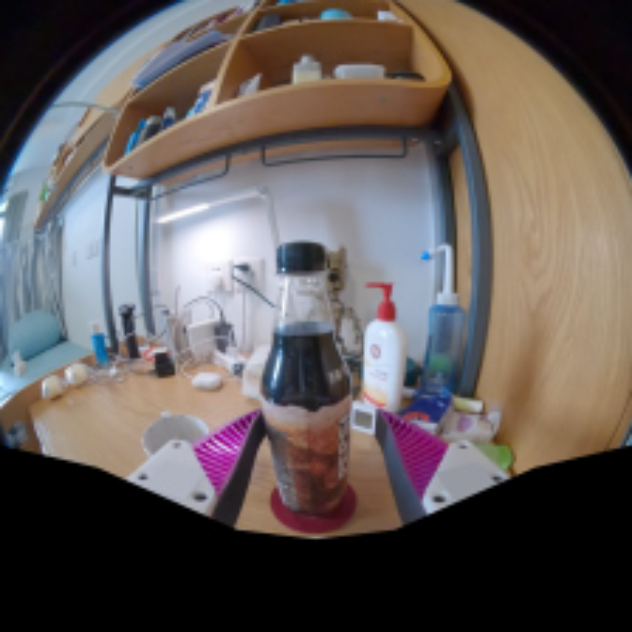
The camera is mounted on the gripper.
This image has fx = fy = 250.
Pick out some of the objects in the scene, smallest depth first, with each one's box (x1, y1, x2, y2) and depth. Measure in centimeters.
- red round coaster: [271, 485, 356, 533], 17.3 cm
- white lotion pump bottle: [361, 282, 406, 412], 33.7 cm
- blue packet: [398, 389, 451, 423], 33.8 cm
- small blue bottle: [420, 245, 466, 392], 38.9 cm
- white computer mouse: [192, 372, 223, 389], 43.6 cm
- black small box: [155, 353, 175, 378], 47.0 cm
- white power adapter: [186, 319, 220, 361], 55.0 cm

